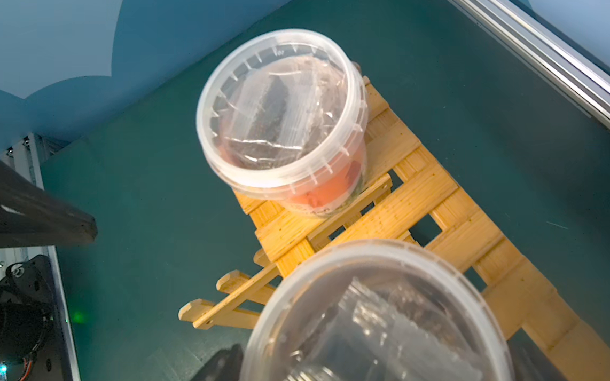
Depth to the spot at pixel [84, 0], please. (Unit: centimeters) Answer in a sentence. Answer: The camera sees the spot at pixel [84, 0] at a depth of 59 centimeters.
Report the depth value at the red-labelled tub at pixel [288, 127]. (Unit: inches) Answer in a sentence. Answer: The camera sees the red-labelled tub at pixel [288, 127] at a depth of 6 inches.
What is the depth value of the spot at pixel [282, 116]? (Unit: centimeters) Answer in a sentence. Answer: The distance from the camera to the spot at pixel [282, 116] is 15 centimeters.
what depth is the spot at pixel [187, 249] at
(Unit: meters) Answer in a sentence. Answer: From where the picture was taken, the spot at pixel [187, 249] is about 0.55 meters away.
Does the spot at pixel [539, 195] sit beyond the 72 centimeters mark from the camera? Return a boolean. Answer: False
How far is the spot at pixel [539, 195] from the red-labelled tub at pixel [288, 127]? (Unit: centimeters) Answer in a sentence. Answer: The straight-line distance between the spot at pixel [539, 195] and the red-labelled tub at pixel [288, 127] is 41 centimeters.
